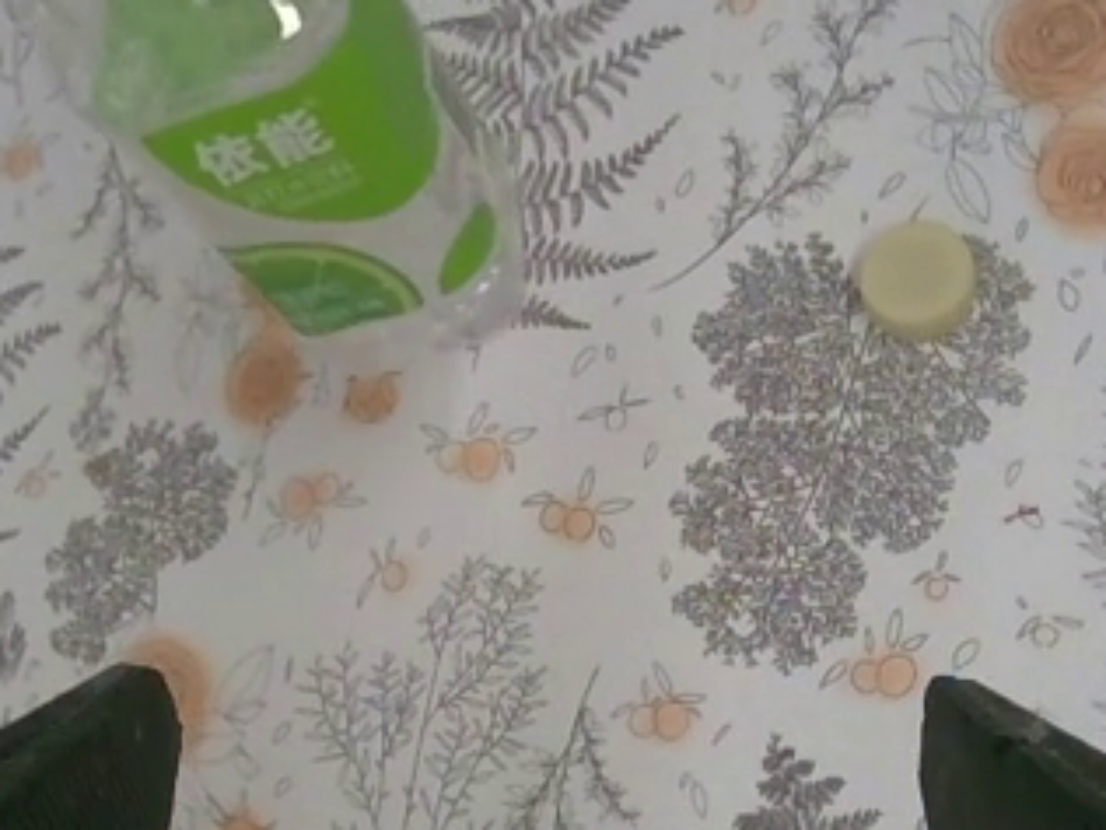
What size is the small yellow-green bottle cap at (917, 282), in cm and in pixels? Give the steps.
Physical size ≈ 3.2 cm
Opposite edges: (917, 222), (917, 337)
Size in pixels = 337 - 222 = 115 px
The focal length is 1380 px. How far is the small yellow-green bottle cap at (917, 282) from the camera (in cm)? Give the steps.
Depth = focal length * physical size / size in pixels = 1380 * 3.2 / 115 = 38.4 cm
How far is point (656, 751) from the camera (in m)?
0.367
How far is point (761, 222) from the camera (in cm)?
38.9
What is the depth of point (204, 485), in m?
0.436
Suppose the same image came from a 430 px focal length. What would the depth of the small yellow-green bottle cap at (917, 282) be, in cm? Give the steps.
Depth = focal length * physical size / size in pixels = 430 * 3.2 / 115 = 12.0 cm
